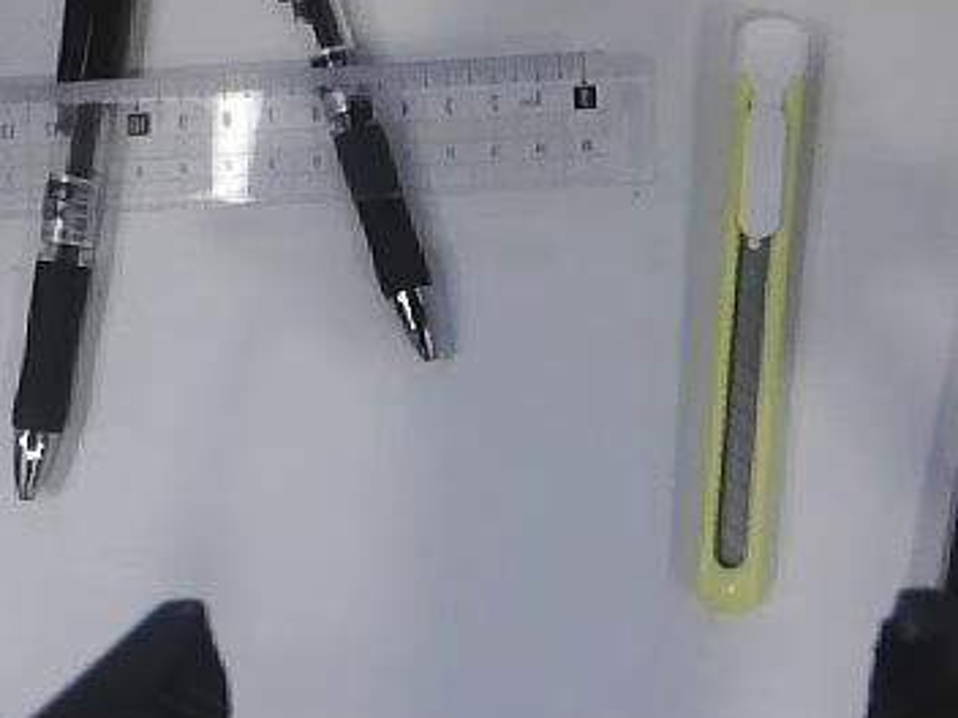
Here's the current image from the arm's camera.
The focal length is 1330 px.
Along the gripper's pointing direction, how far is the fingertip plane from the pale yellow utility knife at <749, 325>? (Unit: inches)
6 inches

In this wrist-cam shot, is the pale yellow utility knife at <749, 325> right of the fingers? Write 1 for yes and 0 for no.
1

